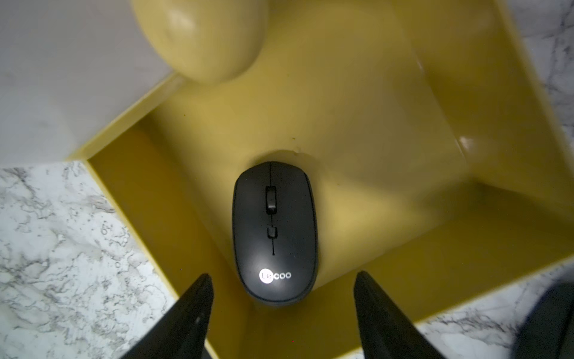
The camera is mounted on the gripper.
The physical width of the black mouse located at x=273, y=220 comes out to 5.6 cm.
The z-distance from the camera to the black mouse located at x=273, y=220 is 13.1 cm.
